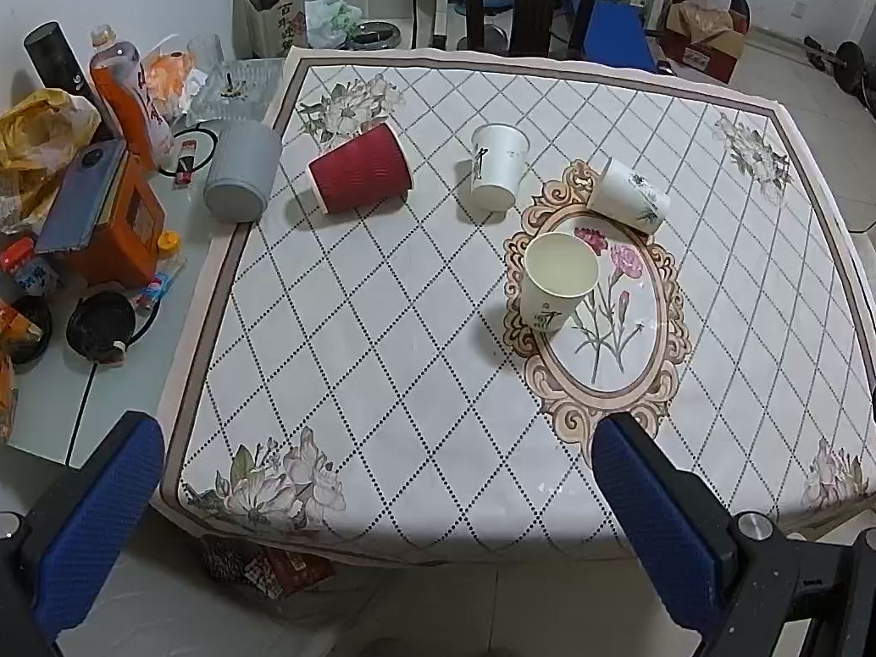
Starting at the cream cup seen at (558, 279) in the picture, which direction, left or right, leads horizontally to the grey cylinder seen at (242, 172)?
Answer:
left
Of the cream cup seen at (558, 279) and the red ribbed cup seen at (361, 182), how many sit further left in the photo than the red ribbed cup seen at (361, 182): none or one?
Answer:
none
Which sideways nudge to the white printed cup seen at (628, 195) is the risky one with the red ribbed cup seen at (361, 182) nearby, right or left from the camera's view?
Answer:
left
